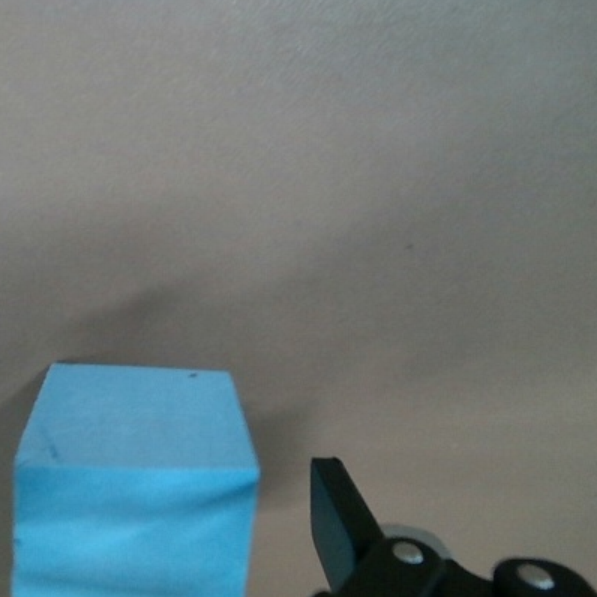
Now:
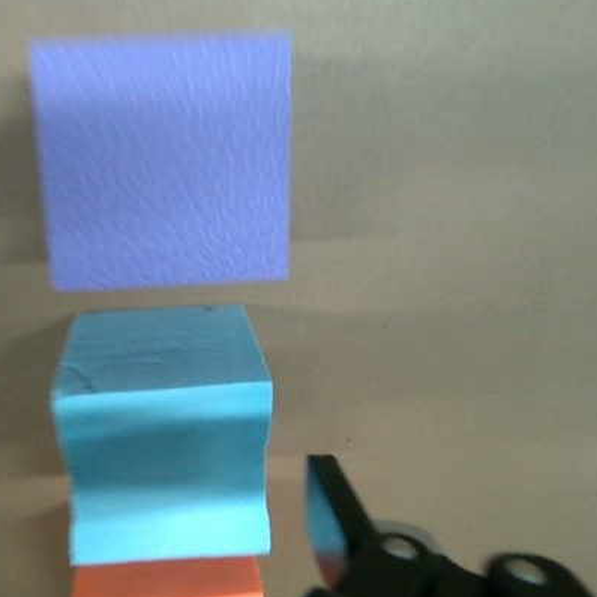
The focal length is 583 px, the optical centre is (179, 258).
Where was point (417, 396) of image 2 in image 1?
out of view
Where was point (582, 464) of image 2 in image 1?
out of view
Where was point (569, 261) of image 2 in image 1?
out of view
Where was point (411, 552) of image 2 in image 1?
on the gripper
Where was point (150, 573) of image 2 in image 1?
out of view
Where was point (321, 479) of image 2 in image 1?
on the gripper
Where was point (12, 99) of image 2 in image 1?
out of view
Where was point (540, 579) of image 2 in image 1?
on the gripper
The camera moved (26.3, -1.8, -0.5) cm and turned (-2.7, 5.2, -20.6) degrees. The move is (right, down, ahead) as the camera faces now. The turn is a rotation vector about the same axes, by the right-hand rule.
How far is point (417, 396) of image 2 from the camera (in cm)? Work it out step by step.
In image 1: out of view, so can't triangulate
Depth ≈ 22.4 cm
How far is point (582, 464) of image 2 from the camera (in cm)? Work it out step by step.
In image 1: out of view, so can't triangulate
Depth ≈ 23.8 cm
